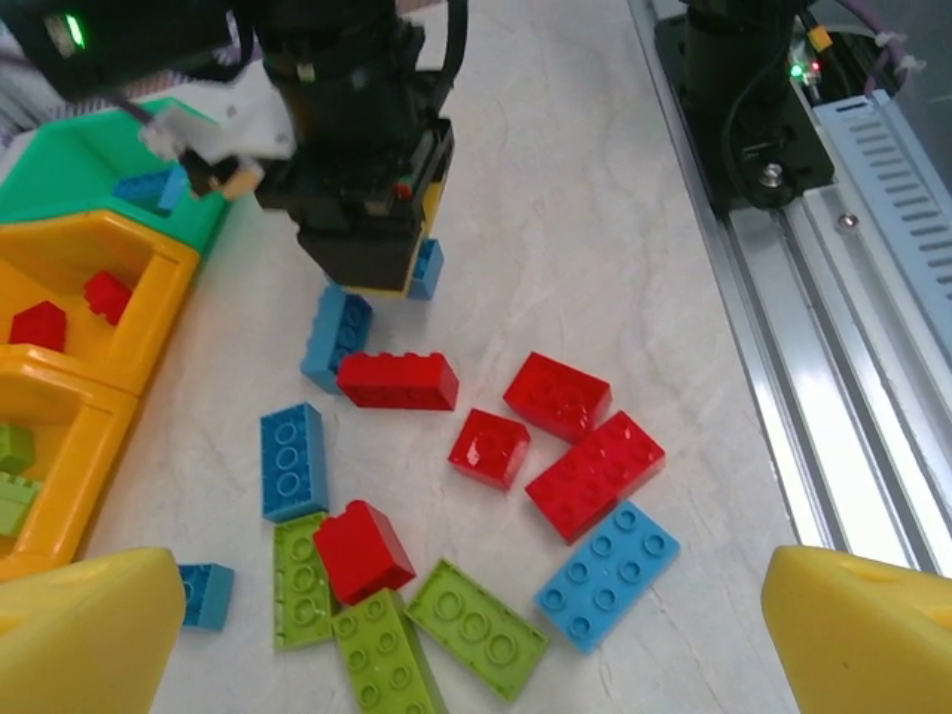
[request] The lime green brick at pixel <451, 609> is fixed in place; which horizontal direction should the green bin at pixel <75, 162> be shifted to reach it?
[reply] Right
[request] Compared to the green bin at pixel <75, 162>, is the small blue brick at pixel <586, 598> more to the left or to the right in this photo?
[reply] Right
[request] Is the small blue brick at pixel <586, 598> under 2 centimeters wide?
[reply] No
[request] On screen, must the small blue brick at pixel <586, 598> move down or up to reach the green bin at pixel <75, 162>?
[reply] Up
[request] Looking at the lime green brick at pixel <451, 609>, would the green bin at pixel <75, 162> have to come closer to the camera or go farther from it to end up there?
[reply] Closer
